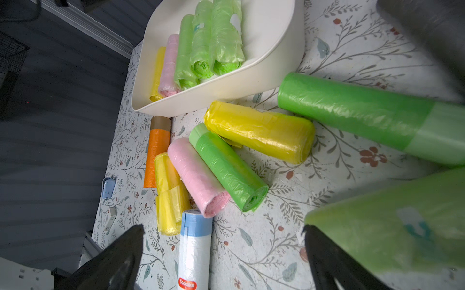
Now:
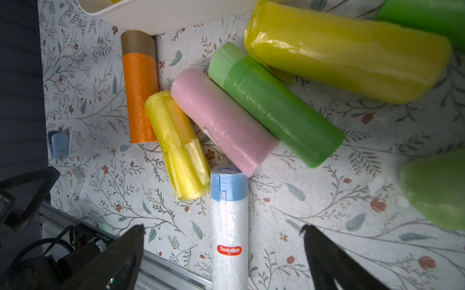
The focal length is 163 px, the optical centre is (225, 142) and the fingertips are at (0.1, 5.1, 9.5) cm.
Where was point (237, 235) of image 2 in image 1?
[193, 270]
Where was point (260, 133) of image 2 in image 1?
[211, 182]
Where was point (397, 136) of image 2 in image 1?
[311, 190]
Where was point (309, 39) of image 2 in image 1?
[233, 123]
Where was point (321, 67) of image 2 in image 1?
[243, 138]
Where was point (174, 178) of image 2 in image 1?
[159, 215]
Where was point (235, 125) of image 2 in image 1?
[196, 175]
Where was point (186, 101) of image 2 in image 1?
[173, 159]
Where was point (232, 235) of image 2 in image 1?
[189, 269]
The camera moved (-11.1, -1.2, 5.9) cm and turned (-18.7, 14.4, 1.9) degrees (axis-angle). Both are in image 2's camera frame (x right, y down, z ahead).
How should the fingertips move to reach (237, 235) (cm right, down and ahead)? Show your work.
Same point in image 1: (193, 270)
Lens distortion: small
Without the rotation = (193, 270) rotated by (18.7, -14.4, -1.9) degrees = (160, 207)
Shift in x = 160 − 237 = -77 px
Pixels from centre = 160 − 225 = -65 px
Depth = (focal length × move right − pixels from centre × move ahead) ÷ shift = (163 × (-11.1) − (-65) × 5.9) ÷ (-77) = (-1809.3 − (-383.5)) ÷ (-77) = -1425.8 ÷ (-77) = 18.5 cm
Right of the camera ≈ 1.4 cm
Down from the camera ≈ 9.8 cm
From the fingertips = (right, down, depth) − fingertips = (1.4, 9.8, 18.5) − (0.1, 5.1, 9.5) = (1.3, 4.7, 9.0) cm
Between the fingers? no
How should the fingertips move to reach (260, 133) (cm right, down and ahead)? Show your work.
Same point in image 1: (211, 182)
Lens distortion: small
Without the rotation = (211, 182) rotated by (18.7, -14.4, -1.9) degrees = (169, 130)
Shift in x = 169 − 260 = -91 px
Pixels from centre = 169 − 225 = -56 px
Depth = (focal length × move right − pixels from centre × move ahead) ÷ shift = (163 × (-11.1) − (-56) × 5.9) ÷ (-91) = (-1809.3 − (-330.4)) ÷ (-91) = -1478.9 ÷ (-91) = 16.3 cm
Right of the camera = (x − centre x) × depth ÷ focal length = (260 − 225) × 16.3 ÷ 163 = 3.5 cm
Down from the camera = (y − centre y) × depth ÷ focal length = (133 − 142) × 16.3 ÷ 163 = -0.9 cm
From the fingertips = (right, down, depth) − fingertips = (3.5, -0.9, 16.3) − (0.1, 5.1, 9.5) = (3.4, -6.0, 6.8) cm
Between the fingers? no
